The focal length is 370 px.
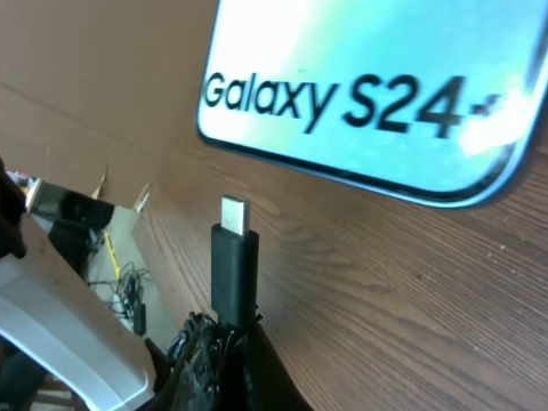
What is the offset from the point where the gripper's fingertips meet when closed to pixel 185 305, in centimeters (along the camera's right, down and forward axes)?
(-13.8, 13.1, 50.9)

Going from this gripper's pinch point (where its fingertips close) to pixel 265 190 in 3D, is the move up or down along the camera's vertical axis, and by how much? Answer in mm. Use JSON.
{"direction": "up", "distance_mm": 57}

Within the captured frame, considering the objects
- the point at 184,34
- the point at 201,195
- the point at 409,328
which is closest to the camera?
the point at 409,328

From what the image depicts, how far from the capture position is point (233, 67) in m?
0.09

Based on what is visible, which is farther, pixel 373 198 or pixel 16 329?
pixel 373 198

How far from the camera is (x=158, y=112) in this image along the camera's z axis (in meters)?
0.82

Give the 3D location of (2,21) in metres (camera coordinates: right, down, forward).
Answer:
(-0.475, -0.324, 0.601)

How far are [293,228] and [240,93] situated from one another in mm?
397

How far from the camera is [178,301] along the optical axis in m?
0.62

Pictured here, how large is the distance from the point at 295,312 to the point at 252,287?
0.37 meters

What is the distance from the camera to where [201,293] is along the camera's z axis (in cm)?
58.1

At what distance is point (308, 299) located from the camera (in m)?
0.42

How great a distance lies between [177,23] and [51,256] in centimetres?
67.1

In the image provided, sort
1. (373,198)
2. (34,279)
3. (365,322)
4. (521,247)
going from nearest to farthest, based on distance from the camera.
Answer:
(34,279) → (521,247) → (365,322) → (373,198)

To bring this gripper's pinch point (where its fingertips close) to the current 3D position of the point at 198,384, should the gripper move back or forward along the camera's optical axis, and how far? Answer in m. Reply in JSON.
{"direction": "back", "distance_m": 0.034}

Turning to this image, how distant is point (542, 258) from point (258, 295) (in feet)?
1.00

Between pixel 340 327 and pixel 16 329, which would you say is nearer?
pixel 16 329

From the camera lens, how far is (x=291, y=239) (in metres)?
0.47

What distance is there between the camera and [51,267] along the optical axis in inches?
9.54

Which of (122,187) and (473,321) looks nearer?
(473,321)

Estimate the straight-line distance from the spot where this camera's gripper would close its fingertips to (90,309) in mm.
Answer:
229

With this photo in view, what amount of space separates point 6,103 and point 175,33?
36.2 centimetres

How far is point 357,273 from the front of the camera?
0.39 meters

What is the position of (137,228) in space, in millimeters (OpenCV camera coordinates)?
(-325, 56, 857)

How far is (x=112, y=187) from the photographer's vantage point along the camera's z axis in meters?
0.82

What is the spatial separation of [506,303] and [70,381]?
343mm

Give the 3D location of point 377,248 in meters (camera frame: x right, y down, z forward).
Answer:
(0.103, 0.043, 0.384)
